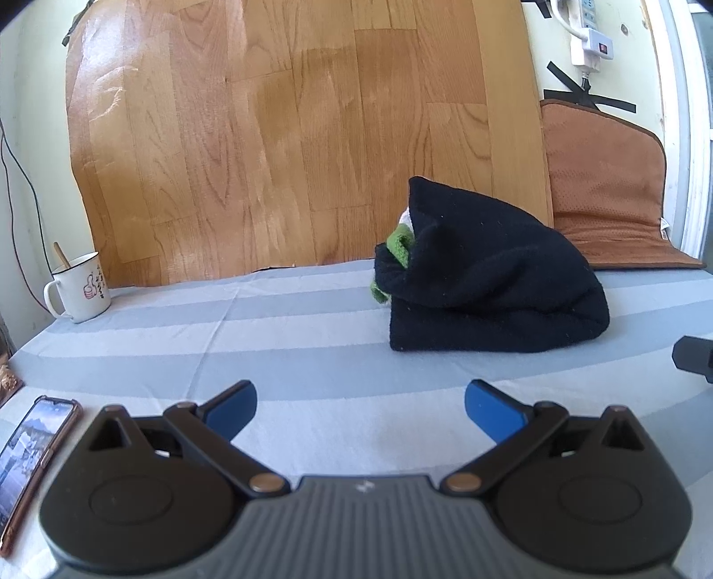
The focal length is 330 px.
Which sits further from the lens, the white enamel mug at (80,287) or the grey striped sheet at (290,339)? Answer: The white enamel mug
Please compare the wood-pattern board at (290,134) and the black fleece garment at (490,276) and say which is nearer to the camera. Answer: The black fleece garment
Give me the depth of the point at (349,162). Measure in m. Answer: About 0.416 metres
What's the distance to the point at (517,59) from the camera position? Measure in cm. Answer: About 34.1 centimetres
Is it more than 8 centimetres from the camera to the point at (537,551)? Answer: Nope
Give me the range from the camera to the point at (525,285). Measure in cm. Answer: About 23.8 centimetres
